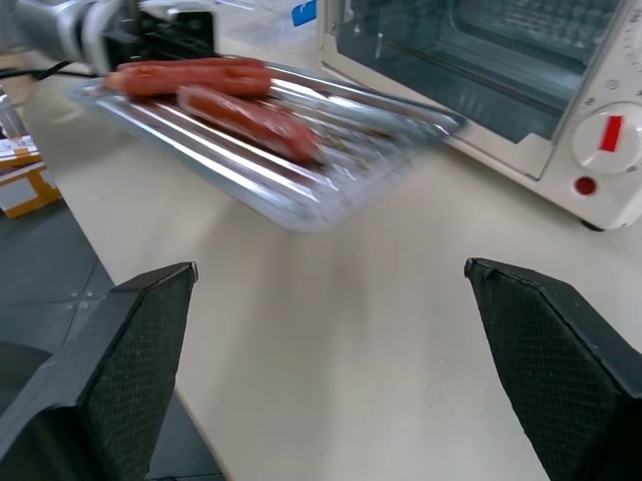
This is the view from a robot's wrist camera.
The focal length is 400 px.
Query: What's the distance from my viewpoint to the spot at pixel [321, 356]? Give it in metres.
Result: I'd estimate 0.221 metres.
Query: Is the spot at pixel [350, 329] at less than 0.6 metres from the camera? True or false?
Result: true
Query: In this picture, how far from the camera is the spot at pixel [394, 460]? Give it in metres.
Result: Close to 0.178 metres.
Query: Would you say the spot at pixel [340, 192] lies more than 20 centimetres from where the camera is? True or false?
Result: false
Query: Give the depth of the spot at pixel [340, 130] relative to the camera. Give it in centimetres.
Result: About 20.9 centimetres.
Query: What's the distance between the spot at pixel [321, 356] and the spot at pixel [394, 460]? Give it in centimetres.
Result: Roughly 6.5 centimetres.
